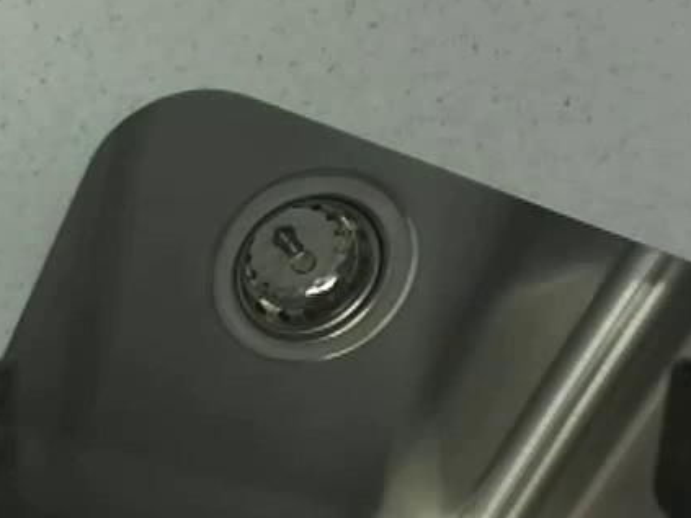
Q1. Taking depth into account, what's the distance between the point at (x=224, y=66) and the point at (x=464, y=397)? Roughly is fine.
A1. 37 centimetres.

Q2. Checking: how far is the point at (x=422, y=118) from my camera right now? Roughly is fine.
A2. 46 centimetres.

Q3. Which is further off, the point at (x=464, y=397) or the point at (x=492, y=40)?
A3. The point at (x=464, y=397).

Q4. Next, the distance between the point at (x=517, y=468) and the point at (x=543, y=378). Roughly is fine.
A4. 6 centimetres.

